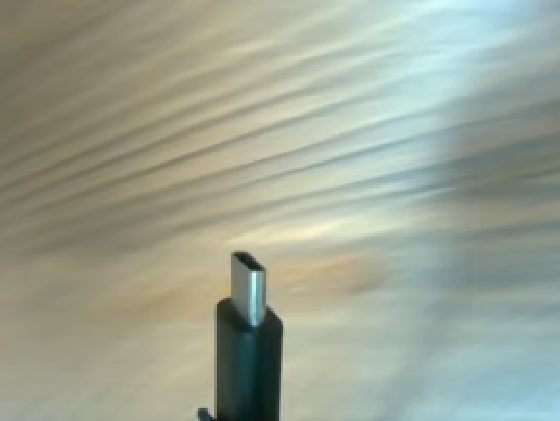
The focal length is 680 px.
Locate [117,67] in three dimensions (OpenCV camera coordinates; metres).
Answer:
(-0.060, -0.052, 0.248)

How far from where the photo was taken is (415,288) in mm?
217

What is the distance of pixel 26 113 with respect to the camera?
0.27m

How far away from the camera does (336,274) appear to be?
0.23 metres

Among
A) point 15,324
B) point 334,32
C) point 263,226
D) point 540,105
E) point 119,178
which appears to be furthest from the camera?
point 15,324

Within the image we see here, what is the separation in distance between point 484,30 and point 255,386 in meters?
0.14

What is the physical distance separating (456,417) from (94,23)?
0.617 feet

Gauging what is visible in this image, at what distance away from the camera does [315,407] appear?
0.792ft

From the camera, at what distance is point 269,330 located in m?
0.09

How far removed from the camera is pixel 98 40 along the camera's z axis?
0.819 feet

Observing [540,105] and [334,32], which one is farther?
[334,32]

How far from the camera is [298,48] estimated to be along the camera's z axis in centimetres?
21.8

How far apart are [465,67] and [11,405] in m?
0.25

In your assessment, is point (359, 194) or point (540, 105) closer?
point (540, 105)

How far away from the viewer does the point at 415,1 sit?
0.656 ft

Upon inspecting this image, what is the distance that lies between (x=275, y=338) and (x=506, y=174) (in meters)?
0.13

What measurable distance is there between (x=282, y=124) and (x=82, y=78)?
3.33 inches

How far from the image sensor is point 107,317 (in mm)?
274

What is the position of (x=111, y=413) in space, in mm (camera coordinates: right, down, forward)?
(-72, 87, 284)

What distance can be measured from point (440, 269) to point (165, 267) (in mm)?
104

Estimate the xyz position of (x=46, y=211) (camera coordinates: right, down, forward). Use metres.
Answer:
(-0.096, 0.000, 0.277)

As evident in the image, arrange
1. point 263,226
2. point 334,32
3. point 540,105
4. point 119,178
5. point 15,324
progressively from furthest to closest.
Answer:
point 15,324 → point 119,178 → point 263,226 → point 334,32 → point 540,105
